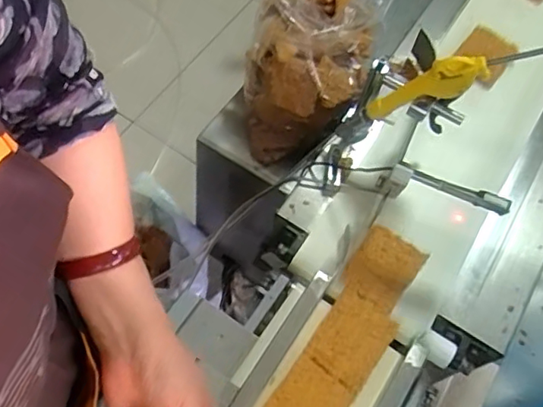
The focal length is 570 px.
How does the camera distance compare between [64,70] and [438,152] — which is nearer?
[64,70]

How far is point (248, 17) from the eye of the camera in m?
1.503

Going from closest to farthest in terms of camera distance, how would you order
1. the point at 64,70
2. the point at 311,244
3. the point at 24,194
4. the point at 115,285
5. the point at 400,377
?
1. the point at 24,194
2. the point at 64,70
3. the point at 115,285
4. the point at 400,377
5. the point at 311,244

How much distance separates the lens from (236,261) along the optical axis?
1102 mm

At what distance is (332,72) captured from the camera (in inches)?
28.92

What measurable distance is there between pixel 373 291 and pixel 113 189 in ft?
1.104

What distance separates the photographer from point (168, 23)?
1594 mm

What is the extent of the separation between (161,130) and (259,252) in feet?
2.122

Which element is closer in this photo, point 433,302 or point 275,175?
point 433,302

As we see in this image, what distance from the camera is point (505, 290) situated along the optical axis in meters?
0.677

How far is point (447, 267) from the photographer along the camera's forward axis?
2.237 ft

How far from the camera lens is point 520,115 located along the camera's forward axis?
84.0 centimetres

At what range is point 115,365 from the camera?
1.476 feet

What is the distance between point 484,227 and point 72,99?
504 millimetres

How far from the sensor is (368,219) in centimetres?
69.1

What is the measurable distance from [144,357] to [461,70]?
1.375ft

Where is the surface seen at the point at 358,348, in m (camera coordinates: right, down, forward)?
(0.090, 0.152, 0.615)

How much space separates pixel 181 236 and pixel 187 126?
51.3 cm

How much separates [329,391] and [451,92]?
33.9 cm

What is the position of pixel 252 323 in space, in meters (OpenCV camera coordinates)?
(-0.021, 0.130, 0.621)

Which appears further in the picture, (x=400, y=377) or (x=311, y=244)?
(x=311, y=244)

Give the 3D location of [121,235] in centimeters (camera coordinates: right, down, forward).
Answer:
(-11.6, 2.5, 43.6)

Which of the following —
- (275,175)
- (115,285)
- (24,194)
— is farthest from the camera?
(275,175)
